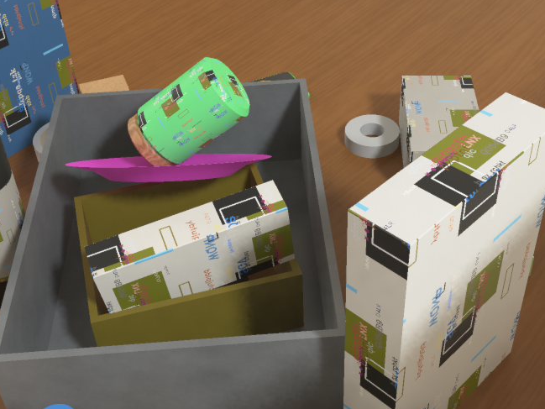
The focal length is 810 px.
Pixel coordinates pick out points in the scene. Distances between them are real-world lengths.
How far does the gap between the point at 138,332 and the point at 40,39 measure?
0.461m

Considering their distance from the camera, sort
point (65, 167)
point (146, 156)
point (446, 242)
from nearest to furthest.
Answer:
point (446, 242)
point (146, 156)
point (65, 167)

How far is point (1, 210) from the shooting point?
802 millimetres

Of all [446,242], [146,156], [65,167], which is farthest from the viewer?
[65,167]

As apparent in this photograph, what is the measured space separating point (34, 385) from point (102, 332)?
0.088 meters

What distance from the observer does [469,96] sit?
3.319 ft

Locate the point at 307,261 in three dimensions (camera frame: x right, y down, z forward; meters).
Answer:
(0.039, 0.064, 0.905)

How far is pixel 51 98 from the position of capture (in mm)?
1095

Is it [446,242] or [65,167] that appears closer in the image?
[446,242]

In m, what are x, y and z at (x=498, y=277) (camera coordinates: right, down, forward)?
(0.188, 0.061, 0.672)

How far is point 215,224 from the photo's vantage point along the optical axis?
73.6 centimetres

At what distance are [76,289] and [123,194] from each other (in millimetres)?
116

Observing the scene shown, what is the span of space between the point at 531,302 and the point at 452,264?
0.306 m

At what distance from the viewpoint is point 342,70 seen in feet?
3.967

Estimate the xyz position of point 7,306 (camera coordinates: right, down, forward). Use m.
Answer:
(-0.233, 0.090, 0.716)

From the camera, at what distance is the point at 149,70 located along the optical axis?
123.3 centimetres

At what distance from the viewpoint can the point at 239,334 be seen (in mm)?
815

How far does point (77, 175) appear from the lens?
1.018 metres

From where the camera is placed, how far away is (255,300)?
2.589ft

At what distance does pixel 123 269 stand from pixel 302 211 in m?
0.307

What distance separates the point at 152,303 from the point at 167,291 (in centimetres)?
1.8
